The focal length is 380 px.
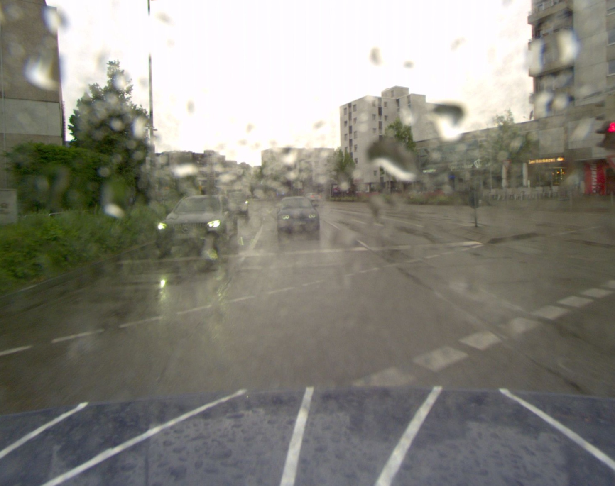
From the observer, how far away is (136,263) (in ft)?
38.5

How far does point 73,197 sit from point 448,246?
16.1m

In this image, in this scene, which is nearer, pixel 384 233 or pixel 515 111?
pixel 384 233

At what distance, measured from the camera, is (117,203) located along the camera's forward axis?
25.3 meters

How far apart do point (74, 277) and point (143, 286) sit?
1.64m

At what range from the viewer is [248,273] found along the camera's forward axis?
8.24 m

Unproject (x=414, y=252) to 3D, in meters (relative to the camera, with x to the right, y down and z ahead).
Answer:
(2.88, 0.23, 10.15)

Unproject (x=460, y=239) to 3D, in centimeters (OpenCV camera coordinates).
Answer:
(489, -14, 1207)

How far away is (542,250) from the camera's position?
941 cm

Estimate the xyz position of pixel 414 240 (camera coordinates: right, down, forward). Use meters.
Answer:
(3.48, -0.11, 12.25)

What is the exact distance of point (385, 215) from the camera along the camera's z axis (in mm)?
23070

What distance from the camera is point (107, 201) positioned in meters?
20.8

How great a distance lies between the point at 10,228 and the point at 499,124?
40451mm

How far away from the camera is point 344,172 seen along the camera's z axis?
206ft

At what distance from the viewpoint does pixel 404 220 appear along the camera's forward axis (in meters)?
18.9

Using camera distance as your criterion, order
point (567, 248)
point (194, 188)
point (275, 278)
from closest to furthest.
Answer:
1. point (275, 278)
2. point (567, 248)
3. point (194, 188)

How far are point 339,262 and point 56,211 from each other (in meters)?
13.9

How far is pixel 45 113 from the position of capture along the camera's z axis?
1787 centimetres

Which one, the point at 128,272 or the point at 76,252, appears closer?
the point at 76,252

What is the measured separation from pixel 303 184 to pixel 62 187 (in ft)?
195

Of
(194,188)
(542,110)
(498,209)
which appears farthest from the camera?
(542,110)

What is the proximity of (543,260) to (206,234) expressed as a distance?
27.1 feet

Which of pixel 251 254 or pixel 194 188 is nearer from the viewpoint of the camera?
pixel 251 254
